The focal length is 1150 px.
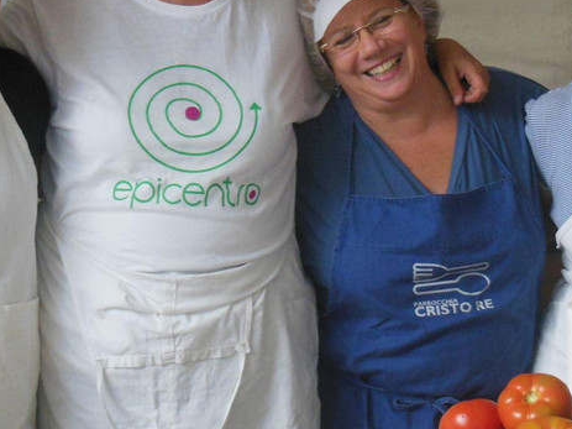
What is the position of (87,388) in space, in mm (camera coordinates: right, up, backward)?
(-369, -323, -2150)

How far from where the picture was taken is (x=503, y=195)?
2.29m

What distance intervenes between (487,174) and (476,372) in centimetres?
39

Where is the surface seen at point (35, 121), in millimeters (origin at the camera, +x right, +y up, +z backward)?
(-460, 170, -2102)

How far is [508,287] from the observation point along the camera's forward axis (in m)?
2.27

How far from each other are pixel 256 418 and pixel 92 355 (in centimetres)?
34

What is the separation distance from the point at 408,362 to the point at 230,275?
1.34 ft

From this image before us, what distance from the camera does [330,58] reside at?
2306mm

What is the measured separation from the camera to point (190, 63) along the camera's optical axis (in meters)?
2.14

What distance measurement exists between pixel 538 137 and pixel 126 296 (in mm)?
877

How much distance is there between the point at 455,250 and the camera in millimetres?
2249

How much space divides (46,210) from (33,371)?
32 centimetres

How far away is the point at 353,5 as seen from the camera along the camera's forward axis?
2.28 m

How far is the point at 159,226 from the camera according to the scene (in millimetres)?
2095

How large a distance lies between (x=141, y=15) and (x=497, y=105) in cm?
76

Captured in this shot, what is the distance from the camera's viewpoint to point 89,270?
213cm

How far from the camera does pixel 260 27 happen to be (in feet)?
7.33

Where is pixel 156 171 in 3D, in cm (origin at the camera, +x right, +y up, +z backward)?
(-24, 8, -210)
